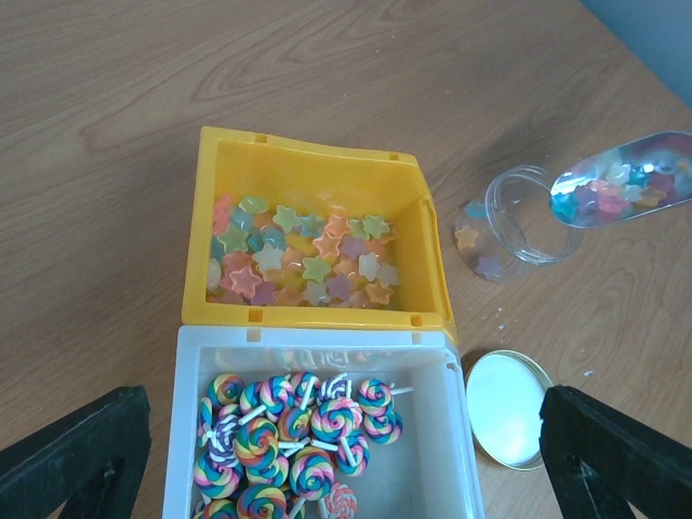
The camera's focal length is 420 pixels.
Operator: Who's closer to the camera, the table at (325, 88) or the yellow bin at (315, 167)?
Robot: the yellow bin
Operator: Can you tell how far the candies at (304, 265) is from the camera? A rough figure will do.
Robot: 31 cm
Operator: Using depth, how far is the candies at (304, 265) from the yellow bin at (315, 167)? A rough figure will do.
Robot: 7 cm
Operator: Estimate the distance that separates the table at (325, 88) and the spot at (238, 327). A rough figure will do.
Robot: 27 cm
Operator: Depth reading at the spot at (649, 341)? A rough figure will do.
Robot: 40 cm
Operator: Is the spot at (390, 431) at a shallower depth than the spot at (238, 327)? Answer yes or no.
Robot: no
